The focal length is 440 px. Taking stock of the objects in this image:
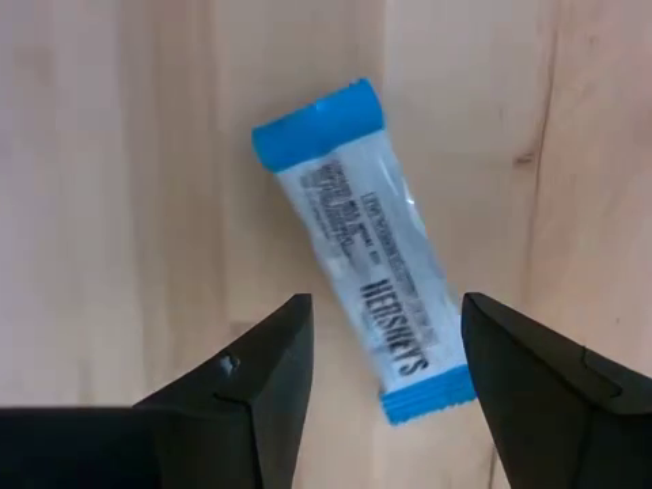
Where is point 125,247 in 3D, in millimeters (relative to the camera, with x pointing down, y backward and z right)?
(1, -135, -59)

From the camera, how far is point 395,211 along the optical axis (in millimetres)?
114

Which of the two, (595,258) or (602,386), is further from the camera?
(595,258)

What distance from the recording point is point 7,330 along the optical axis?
0.144 m

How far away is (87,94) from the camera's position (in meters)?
0.127

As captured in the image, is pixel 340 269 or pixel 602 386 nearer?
pixel 602 386

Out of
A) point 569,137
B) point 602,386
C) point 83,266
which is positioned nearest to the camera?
point 602,386

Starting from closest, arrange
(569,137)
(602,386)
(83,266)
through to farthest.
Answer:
(602,386) → (569,137) → (83,266)

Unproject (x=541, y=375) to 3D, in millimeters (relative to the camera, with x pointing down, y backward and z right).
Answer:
(21, -70, 35)

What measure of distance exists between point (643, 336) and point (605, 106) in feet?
0.228

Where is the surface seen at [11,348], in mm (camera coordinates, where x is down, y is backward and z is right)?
(33, -145, -98)

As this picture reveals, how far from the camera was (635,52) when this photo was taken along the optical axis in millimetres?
112

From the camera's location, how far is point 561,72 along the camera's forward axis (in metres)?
0.115

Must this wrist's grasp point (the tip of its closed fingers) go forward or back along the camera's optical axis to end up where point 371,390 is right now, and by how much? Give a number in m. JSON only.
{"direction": "forward", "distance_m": 0.029}

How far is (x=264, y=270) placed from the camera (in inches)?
5.24

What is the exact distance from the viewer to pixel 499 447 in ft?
0.285

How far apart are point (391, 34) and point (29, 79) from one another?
3.97 inches

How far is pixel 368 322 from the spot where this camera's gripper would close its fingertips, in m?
0.016

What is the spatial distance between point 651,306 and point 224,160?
0.132 metres

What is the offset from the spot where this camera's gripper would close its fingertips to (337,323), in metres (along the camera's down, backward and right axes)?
(0.006, -0.026, -0.015)

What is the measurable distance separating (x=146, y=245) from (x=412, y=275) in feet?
0.257

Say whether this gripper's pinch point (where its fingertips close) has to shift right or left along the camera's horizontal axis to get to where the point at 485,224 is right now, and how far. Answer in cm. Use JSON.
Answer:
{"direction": "right", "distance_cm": 2.7}

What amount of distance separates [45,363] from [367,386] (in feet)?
0.333

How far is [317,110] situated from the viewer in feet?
0.361

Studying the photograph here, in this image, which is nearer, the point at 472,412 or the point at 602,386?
the point at 602,386

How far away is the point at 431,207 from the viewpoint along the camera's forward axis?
0.125 m

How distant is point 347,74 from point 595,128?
7.0 cm
